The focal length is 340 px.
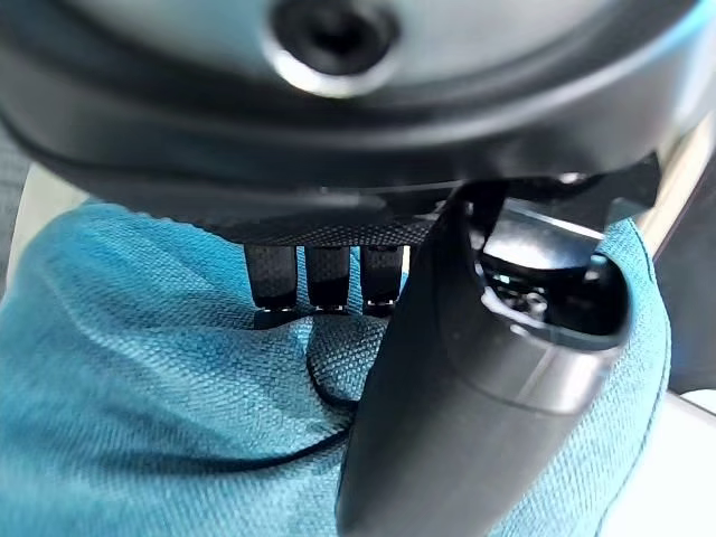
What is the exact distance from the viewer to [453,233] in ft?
0.208

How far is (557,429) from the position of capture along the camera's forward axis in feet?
0.201

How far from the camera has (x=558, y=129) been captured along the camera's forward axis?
0.049 metres

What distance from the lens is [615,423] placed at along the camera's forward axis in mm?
116

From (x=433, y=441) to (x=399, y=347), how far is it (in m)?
0.020

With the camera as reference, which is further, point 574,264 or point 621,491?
point 621,491

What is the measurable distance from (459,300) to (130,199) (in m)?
0.061

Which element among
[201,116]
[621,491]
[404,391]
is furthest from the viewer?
[621,491]

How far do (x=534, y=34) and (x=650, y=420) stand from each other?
0.437 feet

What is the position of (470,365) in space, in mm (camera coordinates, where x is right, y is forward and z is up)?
(17, 59, -14)

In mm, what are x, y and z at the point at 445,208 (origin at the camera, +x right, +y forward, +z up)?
(14, 68, 15)

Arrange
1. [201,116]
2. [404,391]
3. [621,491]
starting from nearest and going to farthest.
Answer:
[201,116] < [404,391] < [621,491]

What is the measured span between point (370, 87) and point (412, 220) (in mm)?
32

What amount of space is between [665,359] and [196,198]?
154mm

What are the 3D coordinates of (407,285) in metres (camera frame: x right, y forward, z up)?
(0.007, 0.072, -0.001)

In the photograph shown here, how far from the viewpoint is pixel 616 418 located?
0.380ft

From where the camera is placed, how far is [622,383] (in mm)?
116

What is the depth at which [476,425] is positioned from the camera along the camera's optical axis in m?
0.063

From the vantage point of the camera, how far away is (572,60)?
0.042 m

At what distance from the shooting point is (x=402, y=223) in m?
0.074

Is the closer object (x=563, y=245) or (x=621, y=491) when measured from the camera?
(x=563, y=245)

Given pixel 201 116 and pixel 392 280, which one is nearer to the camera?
pixel 201 116
